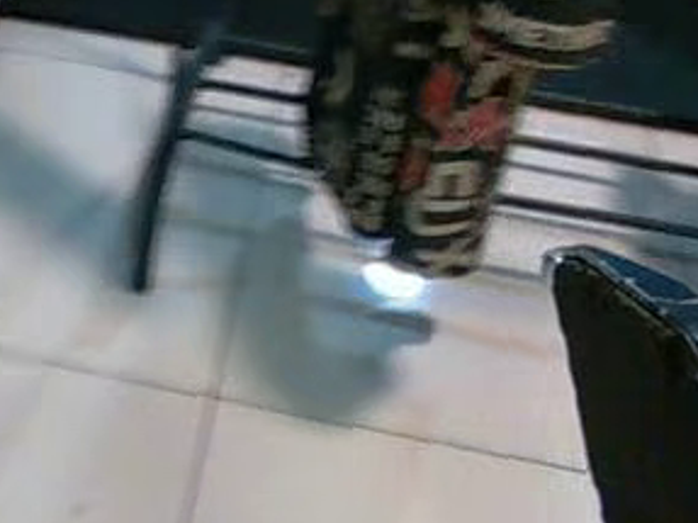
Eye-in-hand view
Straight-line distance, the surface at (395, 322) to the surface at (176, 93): 37.3 centimetres.
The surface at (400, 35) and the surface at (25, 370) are 52.5 centimetres apart.
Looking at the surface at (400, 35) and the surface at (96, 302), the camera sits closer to the surface at (400, 35).
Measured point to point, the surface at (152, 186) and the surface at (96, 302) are 15.0 centimetres apart.
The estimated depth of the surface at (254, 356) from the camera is 111.5 centimetres.
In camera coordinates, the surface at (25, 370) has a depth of 104.1 centimetres.
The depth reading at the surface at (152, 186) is 111.1 centimetres.
